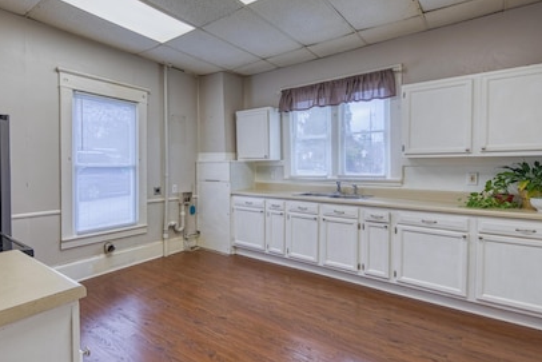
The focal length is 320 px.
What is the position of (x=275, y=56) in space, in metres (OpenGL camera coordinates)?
(0.03, 1.62, -4.07)

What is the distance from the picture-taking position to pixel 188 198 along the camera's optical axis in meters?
4.66

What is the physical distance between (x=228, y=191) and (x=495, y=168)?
9.67 feet

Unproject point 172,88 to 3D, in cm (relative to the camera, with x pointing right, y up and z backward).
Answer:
(-143, 133, -432)

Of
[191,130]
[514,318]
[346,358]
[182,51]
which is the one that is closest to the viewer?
[346,358]

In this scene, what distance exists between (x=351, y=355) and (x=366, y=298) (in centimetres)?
102

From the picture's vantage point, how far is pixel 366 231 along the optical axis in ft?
11.3

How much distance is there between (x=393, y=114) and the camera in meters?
3.84

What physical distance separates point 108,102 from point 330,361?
337 centimetres

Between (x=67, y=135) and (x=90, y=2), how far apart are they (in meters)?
1.35

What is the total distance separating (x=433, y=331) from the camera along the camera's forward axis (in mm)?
2687

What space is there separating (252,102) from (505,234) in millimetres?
3396

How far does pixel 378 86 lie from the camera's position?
3.77 meters

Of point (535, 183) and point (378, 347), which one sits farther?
point (535, 183)

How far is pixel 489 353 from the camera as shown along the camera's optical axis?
2.45 metres

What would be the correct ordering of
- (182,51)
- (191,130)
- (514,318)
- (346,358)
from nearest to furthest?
(346,358), (514,318), (182,51), (191,130)

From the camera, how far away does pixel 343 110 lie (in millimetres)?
4173

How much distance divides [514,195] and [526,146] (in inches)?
19.8

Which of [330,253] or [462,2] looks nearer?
[462,2]

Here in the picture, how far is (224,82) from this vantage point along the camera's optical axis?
459 cm

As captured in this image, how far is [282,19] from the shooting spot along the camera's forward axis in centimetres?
303

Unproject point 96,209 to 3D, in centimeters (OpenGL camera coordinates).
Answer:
(-203, -32, -344)

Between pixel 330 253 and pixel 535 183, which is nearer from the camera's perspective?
pixel 535 183
